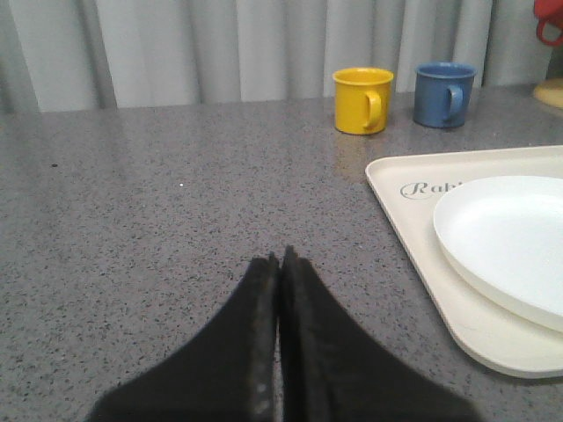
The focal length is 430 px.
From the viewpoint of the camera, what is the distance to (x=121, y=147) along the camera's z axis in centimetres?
55.8

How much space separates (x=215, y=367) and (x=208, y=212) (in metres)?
0.341

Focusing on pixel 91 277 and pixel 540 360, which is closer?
pixel 540 360

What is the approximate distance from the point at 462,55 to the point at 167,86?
47.2cm

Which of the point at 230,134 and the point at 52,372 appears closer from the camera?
the point at 52,372

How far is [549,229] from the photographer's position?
34.8 centimetres

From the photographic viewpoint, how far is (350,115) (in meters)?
0.550

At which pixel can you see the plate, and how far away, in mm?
(506,242), 337 mm

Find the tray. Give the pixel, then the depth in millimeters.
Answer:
(400,210), 386 millimeters

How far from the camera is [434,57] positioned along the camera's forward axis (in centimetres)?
70.2

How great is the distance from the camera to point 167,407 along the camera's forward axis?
55 millimetres

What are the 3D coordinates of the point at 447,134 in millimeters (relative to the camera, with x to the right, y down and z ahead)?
(209, -72, 548)

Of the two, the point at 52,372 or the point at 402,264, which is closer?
the point at 52,372

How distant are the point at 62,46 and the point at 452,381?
0.660 metres

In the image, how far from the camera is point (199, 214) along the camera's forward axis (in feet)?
1.306

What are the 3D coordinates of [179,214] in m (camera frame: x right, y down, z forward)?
(-0.096, 0.022, 0.400)

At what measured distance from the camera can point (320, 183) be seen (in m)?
0.445

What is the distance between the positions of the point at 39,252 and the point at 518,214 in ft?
1.320

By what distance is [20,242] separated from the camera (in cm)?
37.2
